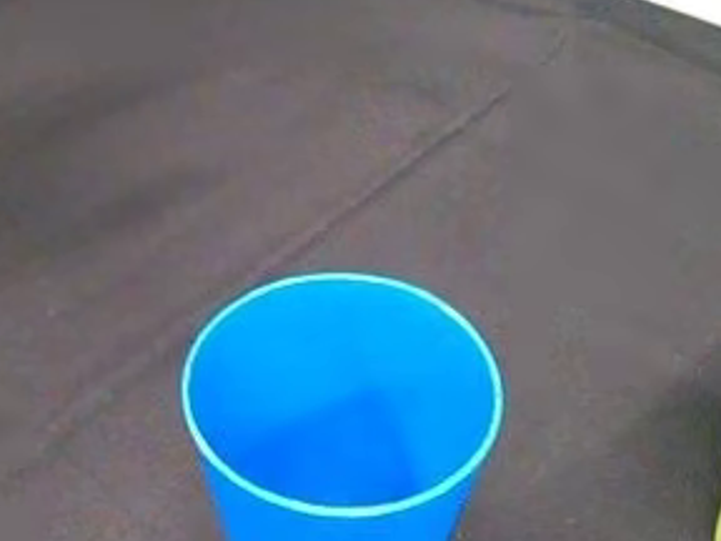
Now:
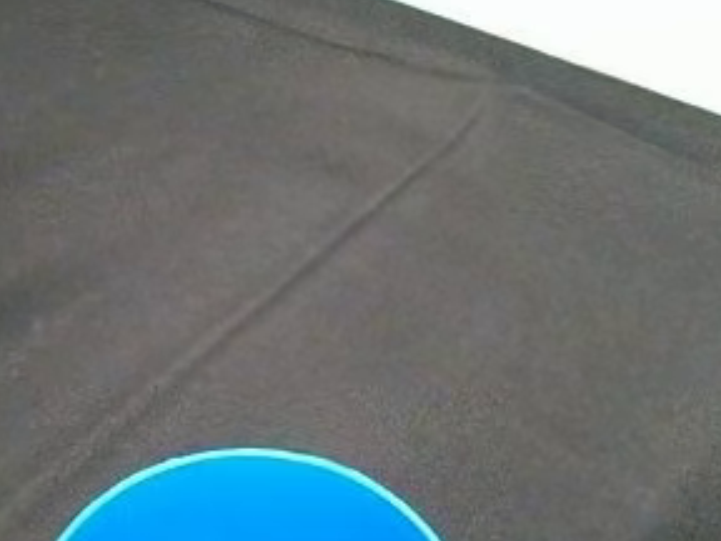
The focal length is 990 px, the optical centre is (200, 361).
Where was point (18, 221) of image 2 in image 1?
[155, 133]
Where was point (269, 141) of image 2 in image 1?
[370, 69]
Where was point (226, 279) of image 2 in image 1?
[329, 182]
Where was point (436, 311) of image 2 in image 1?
[508, 211]
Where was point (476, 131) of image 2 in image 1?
[556, 62]
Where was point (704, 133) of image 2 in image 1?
out of view
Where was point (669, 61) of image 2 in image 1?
out of view
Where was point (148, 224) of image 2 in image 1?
[265, 136]
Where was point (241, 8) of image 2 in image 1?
out of view
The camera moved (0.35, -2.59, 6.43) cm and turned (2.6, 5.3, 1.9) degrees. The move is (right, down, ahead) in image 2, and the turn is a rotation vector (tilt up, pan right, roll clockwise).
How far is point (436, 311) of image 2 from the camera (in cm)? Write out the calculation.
Match in image 1: (508, 211)
Lens distortion: small
Corrected for the turn = (508, 211) rotated by (-2.6, -5.3, -1.9) degrees = (404, 251)
Shift in y = 251 - 311 = -60 px
Pixels from centre = 251 - 361 = -110 px
Depth = (focal length × move down - pixels from centre × move ahead) / shift = (990 × (-2.59) - (-110) × 6.43) / (-60) = (-2564.1 - (-707.3)) / (-60) = -1856.8 / (-60) = 30.9 cm
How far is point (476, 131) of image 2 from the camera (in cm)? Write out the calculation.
Match in image 1: (556, 62)
Lens distortion: small
Corrected for the turn = (556, 62) rotated by (-2.6, -5.3, -1.9) degrees = (443, 108)
Shift in x = 443 - 476 = -33 px
Pixels from centre = 443 - 200 = 243 px
Depth = (focal length × move right - pixels from centre × move ahead) / shift = (990 × 0.35 - 243 × 6.43) / (-33) = (346.5 - 1562.49) / (-33) = -1215.99 / (-33) = 36.8 cm
